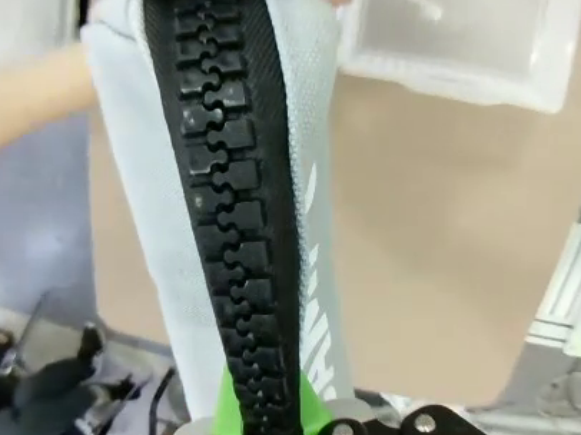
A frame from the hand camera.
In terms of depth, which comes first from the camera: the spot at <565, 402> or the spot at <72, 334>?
spot at <565, 402>
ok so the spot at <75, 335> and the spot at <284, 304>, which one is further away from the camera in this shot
spot at <75, 335>
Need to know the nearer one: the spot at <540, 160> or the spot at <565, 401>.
spot at <540, 160>
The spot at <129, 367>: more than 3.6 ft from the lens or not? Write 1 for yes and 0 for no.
1
